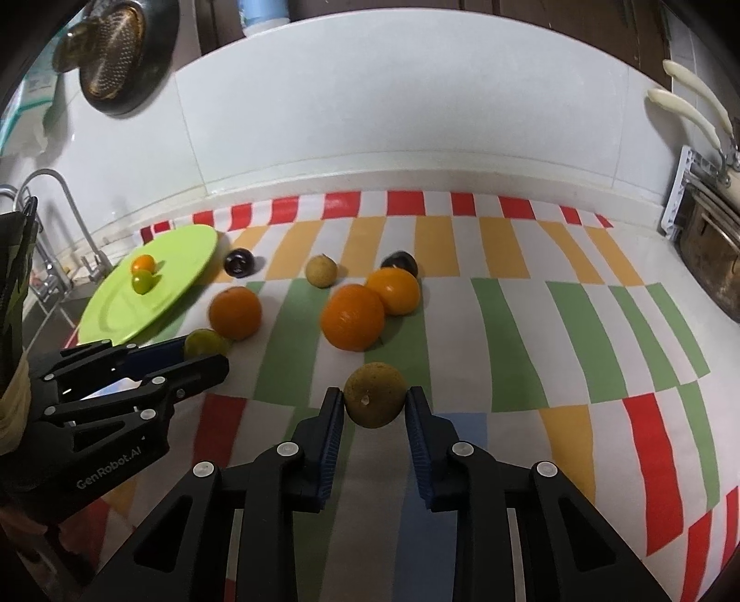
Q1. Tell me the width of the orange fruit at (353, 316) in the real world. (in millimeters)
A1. ~36 millimeters

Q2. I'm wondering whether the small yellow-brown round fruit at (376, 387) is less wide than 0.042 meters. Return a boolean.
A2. true

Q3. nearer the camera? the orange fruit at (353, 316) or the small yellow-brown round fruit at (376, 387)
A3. the small yellow-brown round fruit

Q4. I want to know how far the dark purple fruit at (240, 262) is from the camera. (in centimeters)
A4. ~23.4 centimeters

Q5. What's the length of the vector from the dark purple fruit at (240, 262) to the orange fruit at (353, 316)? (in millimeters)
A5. ~143 millimeters

